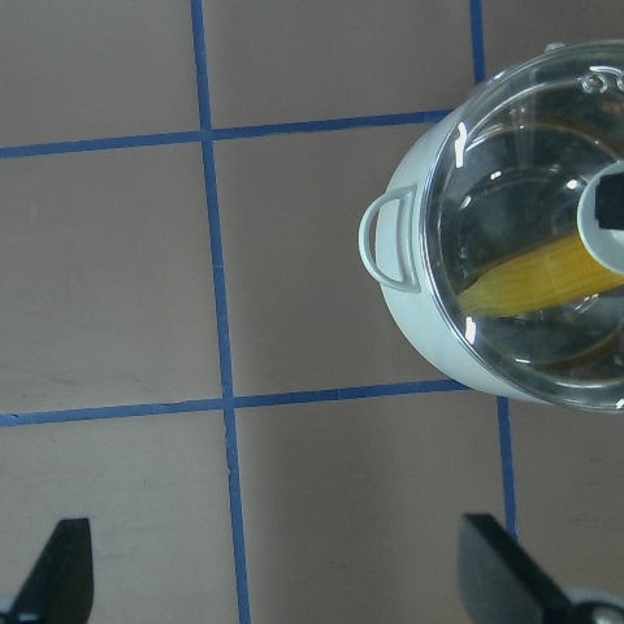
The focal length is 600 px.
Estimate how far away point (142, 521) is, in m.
0.531
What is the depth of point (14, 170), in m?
0.534
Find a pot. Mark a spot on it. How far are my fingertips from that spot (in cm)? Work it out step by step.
Where the fingertips would meet: pixel (269, 530), depth ~ 16.0 cm
Pot: pixel (403, 313), depth ~ 46.4 cm
Forward = object depth - fingertip depth = 46.4 - 16.0 = 30.4 cm
Right of the fingertips ~ 12.6 cm
Down from the fingertips ~ -5.6 cm
Total distance = sqrt(forward**2 + right**2 + down**2) = sqrt(30.4**2 + 12.6**2 + (-5.6)**2) = 33.4 cm
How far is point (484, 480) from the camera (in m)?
0.525
